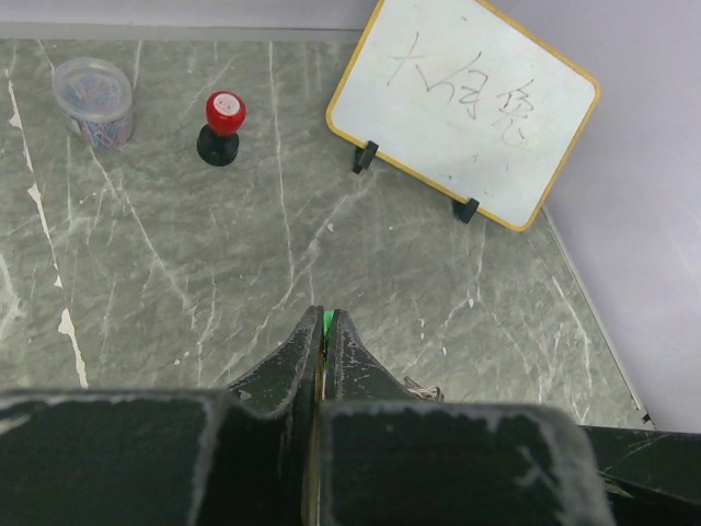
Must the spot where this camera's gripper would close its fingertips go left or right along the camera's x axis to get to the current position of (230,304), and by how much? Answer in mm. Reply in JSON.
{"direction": "left", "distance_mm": 113}

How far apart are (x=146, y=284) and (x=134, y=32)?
292 mm

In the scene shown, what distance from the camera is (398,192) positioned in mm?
531

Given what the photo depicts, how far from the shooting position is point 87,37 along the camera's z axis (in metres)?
0.441

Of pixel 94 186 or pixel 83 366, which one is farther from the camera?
pixel 94 186

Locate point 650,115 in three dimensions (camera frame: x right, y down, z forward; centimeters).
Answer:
(37.9, -18.9, 53.4)

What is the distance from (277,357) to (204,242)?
1.126 ft

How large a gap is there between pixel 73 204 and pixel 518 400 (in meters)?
0.507

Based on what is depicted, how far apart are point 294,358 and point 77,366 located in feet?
1.067

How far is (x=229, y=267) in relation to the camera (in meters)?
0.416

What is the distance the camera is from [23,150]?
375 mm

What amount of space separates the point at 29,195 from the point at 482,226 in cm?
49.7

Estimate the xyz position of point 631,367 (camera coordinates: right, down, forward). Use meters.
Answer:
(0.415, 0.150, 0.625)

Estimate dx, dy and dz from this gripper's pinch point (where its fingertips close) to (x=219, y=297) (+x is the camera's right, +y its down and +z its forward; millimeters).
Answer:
(-123, 11, 254)

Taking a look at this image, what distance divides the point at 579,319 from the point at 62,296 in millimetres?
605

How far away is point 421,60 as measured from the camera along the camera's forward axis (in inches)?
19.23

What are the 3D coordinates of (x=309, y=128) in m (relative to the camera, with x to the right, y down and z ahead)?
(-0.047, -0.162, 0.508)

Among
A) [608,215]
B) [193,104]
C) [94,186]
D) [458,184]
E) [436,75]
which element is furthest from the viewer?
[608,215]

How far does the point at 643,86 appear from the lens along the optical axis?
1.748ft

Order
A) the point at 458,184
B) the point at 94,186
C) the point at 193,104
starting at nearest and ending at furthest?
1. the point at 94,186
2. the point at 193,104
3. the point at 458,184

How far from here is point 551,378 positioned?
0.533 m

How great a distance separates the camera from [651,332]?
1.947 feet

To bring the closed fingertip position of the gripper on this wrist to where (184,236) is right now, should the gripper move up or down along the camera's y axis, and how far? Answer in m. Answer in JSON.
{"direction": "up", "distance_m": 0.047}

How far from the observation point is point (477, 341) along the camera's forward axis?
0.505m

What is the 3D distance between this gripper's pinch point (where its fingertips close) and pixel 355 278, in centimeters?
31.8

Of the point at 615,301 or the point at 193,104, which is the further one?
the point at 615,301

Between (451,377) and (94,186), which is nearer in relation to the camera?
(94,186)
